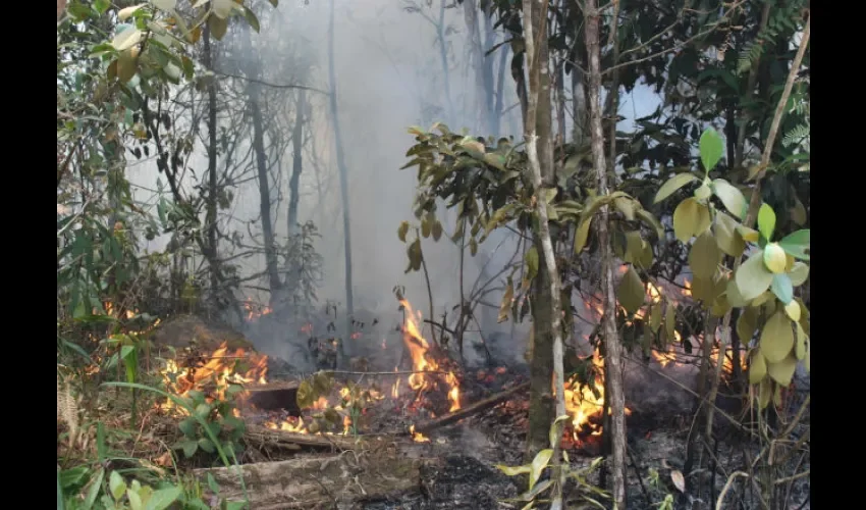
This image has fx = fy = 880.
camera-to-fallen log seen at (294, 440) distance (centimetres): 489
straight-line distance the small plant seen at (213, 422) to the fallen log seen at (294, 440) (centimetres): 50
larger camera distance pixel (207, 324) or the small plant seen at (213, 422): pixel (207, 324)
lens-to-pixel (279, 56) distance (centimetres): 595
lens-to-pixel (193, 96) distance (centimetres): 610
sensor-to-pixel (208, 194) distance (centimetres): 616
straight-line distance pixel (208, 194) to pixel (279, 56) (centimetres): 109
